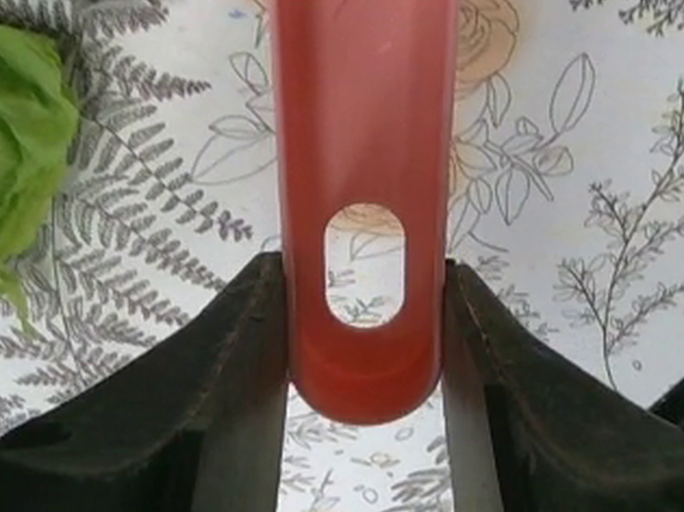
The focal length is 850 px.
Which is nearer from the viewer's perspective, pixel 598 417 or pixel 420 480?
pixel 598 417

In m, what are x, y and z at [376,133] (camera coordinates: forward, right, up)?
(0.125, 0.005, 0.018)

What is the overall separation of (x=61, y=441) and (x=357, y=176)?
6.6cm

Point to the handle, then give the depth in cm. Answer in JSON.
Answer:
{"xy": [368, 146], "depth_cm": 12.6}

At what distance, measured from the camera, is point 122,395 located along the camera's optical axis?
88mm

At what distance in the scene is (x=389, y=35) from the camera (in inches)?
4.73

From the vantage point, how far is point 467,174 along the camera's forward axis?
200 mm

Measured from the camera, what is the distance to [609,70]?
0.585 ft

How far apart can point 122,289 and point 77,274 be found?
0.49 inches

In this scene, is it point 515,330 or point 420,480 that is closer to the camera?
point 515,330

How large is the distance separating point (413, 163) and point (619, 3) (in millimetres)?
71

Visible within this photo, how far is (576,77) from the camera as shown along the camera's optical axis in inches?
7.07

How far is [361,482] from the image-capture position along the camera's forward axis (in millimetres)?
298

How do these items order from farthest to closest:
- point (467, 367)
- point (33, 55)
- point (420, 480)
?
point (420, 480) > point (33, 55) > point (467, 367)

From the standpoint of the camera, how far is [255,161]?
20.1 centimetres

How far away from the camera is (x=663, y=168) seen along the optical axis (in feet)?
0.65

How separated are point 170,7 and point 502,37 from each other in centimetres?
6.9

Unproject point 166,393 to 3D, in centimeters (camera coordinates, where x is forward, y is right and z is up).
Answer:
(8.9, -1.8, -1.4)
